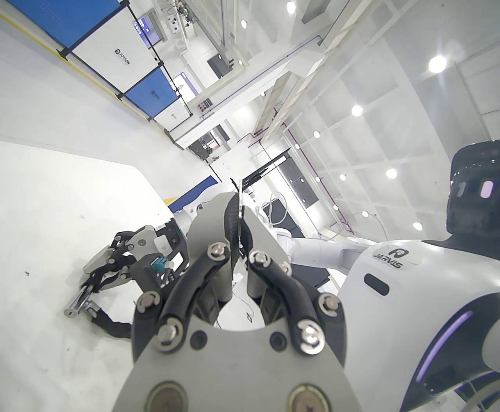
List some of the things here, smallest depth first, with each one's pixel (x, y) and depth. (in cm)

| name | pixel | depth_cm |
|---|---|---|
| blue partition panel | [188, 197] | 134.3 |
| white partition panel | [116, 50] | 272.8 |
| blue partition panel | [154, 93] | 411.5 |
| white partition panel | [176, 112] | 515.1 |

